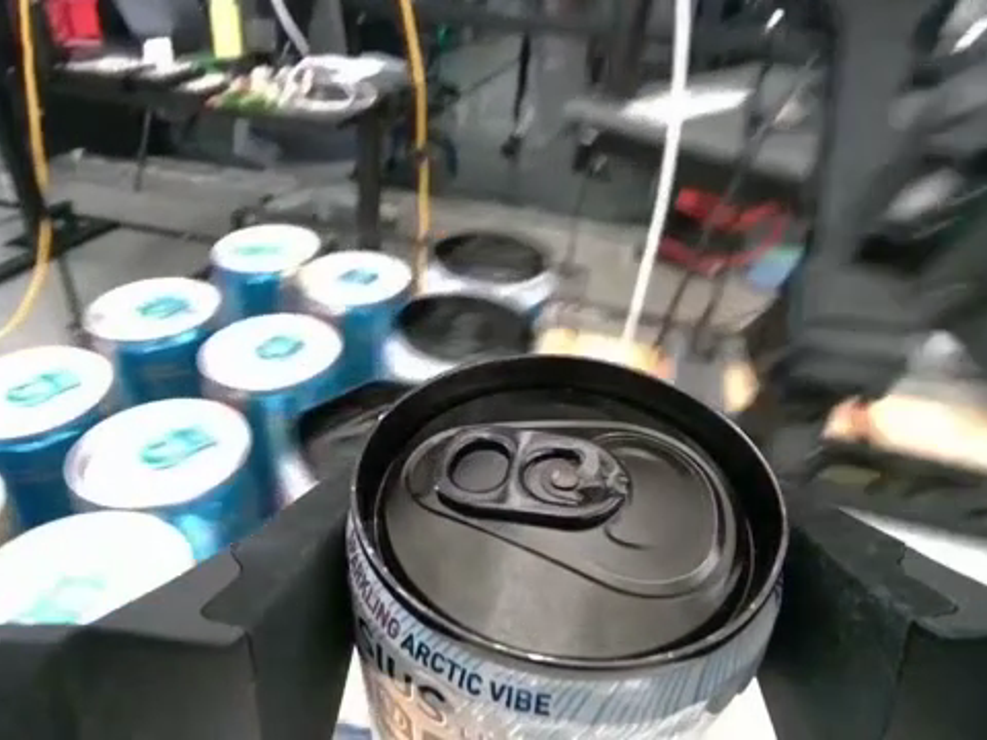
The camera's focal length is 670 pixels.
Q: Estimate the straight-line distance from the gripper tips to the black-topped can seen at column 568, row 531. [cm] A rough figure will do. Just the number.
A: 3
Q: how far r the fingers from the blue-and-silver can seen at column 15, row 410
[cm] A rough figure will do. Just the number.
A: 19
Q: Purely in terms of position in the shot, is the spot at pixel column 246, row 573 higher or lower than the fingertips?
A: lower
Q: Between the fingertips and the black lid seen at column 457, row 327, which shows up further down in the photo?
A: the fingertips
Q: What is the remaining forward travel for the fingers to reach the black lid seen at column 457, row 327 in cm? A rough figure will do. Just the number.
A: 14
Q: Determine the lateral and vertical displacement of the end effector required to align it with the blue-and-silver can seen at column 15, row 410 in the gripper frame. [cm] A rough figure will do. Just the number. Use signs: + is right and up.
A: (-16, -3)
